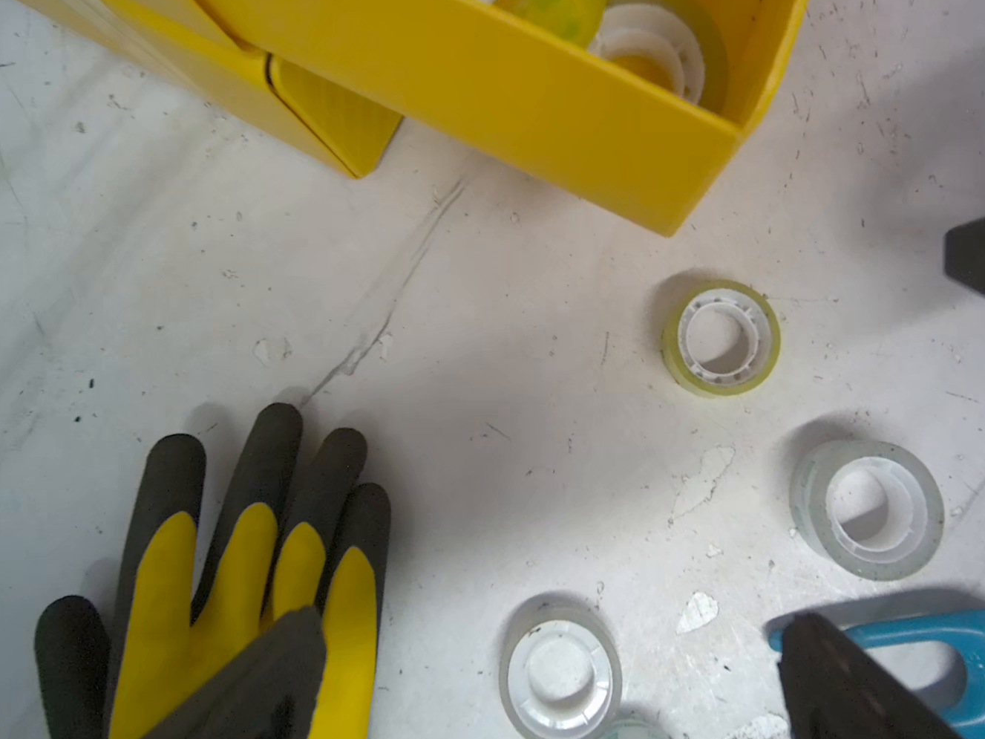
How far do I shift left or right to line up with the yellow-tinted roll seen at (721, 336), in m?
It's 0.068 m right.

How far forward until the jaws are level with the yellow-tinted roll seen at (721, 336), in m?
Still 0.126 m.

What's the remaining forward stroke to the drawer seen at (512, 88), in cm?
I'd say 5.4 cm.

